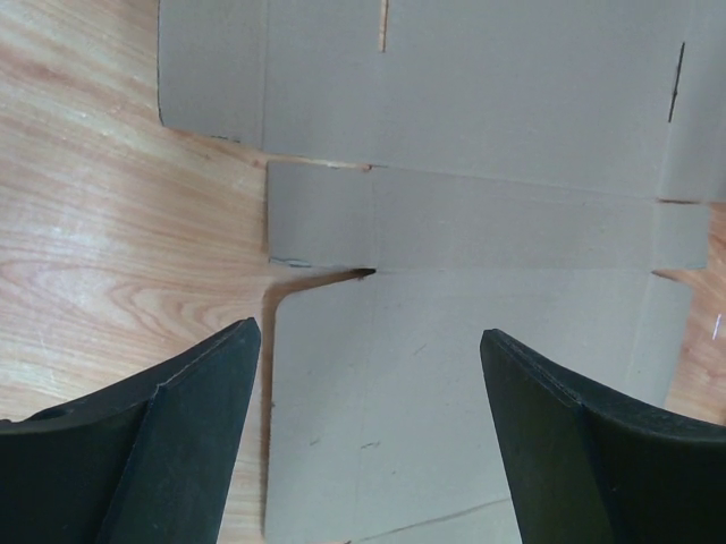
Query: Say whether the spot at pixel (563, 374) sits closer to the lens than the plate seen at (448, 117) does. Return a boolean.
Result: Not in the image.
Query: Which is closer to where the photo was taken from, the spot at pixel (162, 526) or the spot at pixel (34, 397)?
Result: spot at pixel (162, 526)
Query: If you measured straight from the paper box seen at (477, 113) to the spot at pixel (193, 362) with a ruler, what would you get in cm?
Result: 23.5
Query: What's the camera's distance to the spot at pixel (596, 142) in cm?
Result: 32.2
